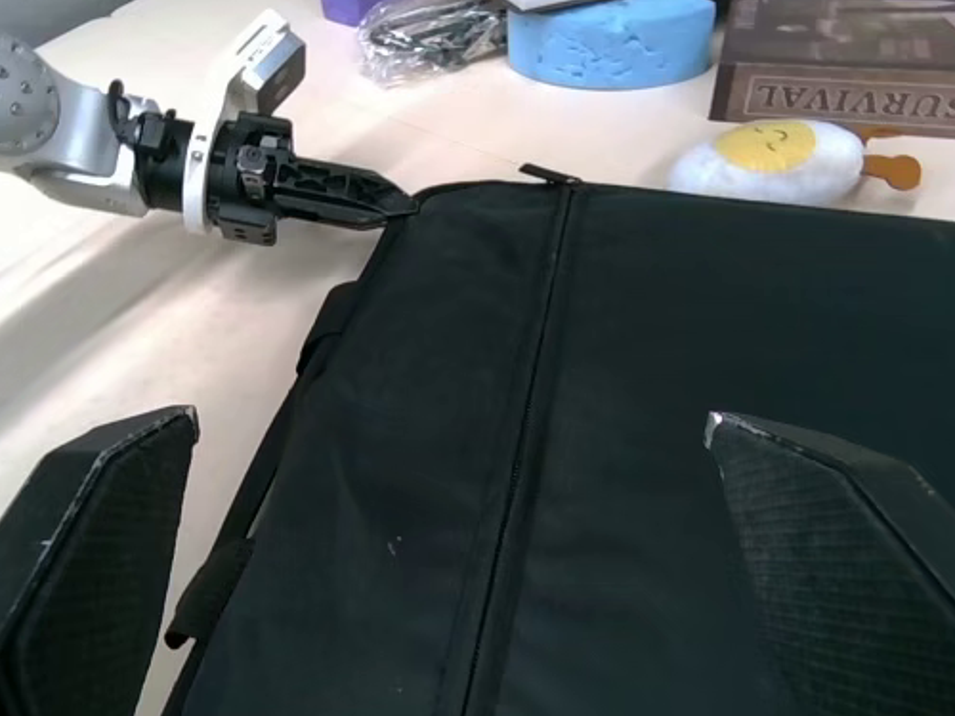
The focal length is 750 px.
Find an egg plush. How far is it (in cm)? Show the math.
Position in the image: (810, 163)
Edges: (684, 154), (919, 170)
Size in the image = sqrt((919 - 684)^2 + (170 - 154)^2) = 236 px
Actual size: about 11.3 cm
Depth = focal length * actual size / size in the image = 750 * 11.3 / 236 = 35.9 cm
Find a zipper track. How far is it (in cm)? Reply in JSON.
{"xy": [568, 195], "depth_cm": 36.0}
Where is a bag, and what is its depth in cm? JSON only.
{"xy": [474, 606], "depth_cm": 21.6}
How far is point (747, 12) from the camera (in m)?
0.472
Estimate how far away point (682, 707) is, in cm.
19.0
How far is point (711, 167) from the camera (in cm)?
36.2
